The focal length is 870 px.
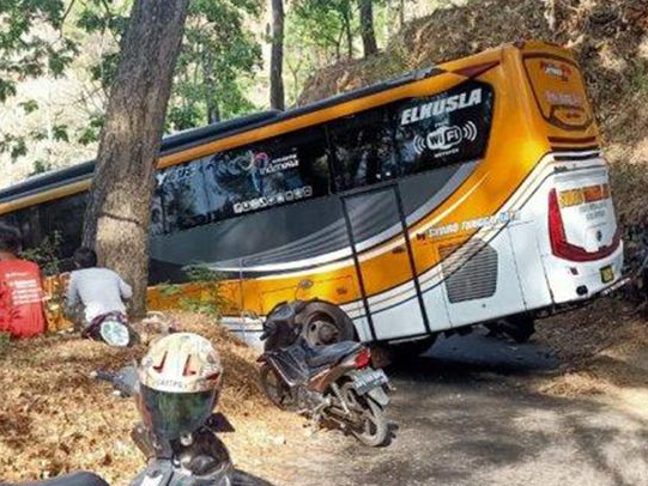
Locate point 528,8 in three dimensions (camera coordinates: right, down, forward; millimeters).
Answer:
(5169, -5905, 21957)

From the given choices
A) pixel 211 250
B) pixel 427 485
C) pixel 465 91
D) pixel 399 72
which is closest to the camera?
pixel 427 485

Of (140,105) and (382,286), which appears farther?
(382,286)

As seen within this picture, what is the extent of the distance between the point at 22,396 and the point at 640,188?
11985mm

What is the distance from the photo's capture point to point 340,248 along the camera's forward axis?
1068 centimetres

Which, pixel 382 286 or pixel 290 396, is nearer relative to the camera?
pixel 290 396

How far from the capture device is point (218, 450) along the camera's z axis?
4.06 m

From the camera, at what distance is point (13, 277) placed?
7159 millimetres

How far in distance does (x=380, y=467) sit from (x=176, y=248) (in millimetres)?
6178

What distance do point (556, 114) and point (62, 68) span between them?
24.3ft

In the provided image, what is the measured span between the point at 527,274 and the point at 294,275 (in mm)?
3029

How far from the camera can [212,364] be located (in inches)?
150

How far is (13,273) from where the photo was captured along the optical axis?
7.14 meters

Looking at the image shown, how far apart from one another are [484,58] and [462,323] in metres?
3.02

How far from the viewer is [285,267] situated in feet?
36.4

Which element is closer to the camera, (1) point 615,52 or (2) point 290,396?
(2) point 290,396

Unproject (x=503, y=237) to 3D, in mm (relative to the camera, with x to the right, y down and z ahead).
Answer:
(1997, -60, 9624)

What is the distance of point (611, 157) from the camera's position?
17274 mm

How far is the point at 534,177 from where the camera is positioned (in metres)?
9.40

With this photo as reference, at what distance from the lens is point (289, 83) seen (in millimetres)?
49974

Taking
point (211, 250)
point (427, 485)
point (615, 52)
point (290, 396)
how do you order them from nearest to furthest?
1. point (427, 485)
2. point (290, 396)
3. point (211, 250)
4. point (615, 52)

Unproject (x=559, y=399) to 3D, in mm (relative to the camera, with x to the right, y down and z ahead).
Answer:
(2455, 1626, 8952)

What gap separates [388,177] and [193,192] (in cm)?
301
